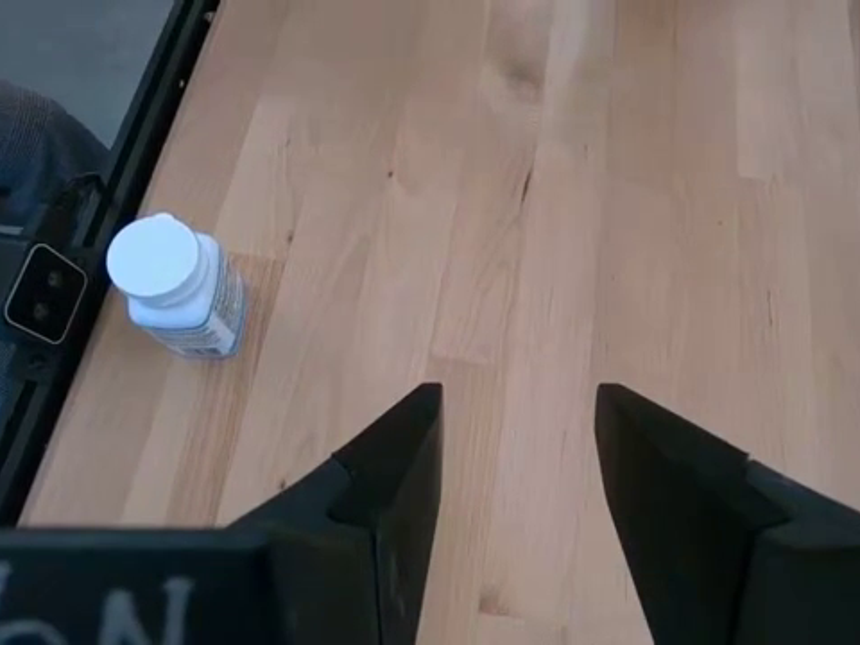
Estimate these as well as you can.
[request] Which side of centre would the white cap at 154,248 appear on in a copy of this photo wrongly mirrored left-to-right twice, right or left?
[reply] Left
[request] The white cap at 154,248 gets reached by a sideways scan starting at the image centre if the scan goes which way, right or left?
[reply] Left
